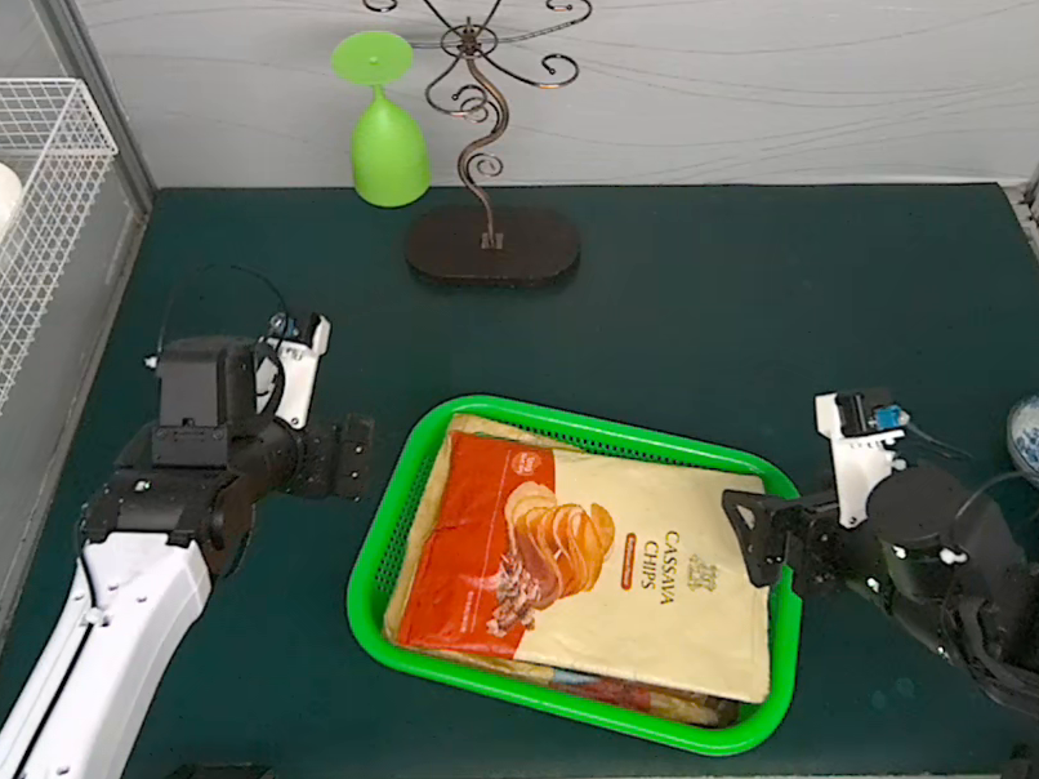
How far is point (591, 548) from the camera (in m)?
0.806
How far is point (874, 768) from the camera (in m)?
0.810
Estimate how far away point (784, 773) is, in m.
0.801
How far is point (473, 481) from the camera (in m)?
0.839
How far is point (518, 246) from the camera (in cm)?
117.3
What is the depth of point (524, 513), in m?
0.810
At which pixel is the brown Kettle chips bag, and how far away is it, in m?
(663, 703), 0.788 m
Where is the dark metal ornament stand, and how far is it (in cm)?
(451, 246), 117.1 cm
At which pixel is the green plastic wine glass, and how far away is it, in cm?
(392, 177), 98.8 cm
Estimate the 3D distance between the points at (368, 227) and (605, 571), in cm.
58.6
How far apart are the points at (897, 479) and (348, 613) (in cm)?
46.9
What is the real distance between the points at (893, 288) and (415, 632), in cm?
71.5
